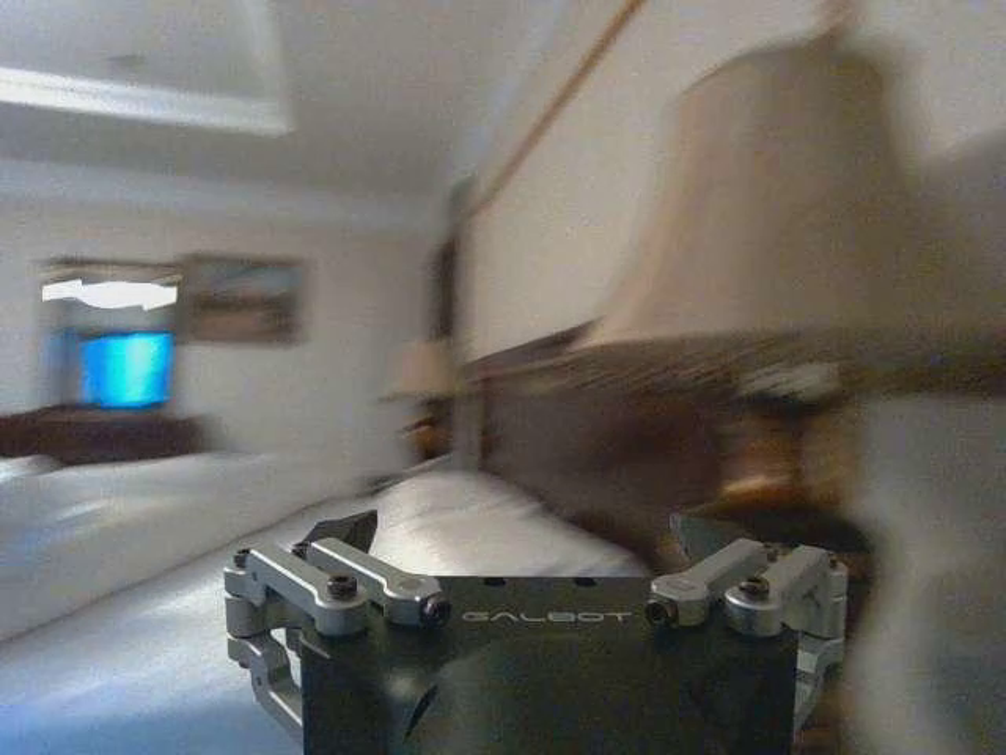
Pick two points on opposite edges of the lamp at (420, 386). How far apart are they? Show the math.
Actual size ≈ 60.6 cm
Edges: (420, 342), (420, 458)
Apparent size = 458 - 342 = 116 px
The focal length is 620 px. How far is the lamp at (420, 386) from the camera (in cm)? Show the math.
Depth = focal length · actual size / apparent size = 620 · 60.6 / 116 = 323.9 cm
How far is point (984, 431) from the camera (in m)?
0.645
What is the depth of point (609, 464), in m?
1.455
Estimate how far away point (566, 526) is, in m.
1.700
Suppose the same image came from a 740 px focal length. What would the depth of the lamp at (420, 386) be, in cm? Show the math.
Depth = focal length · actual size / apparent size = 740 · 60.6 / 116 = 386.6 cm
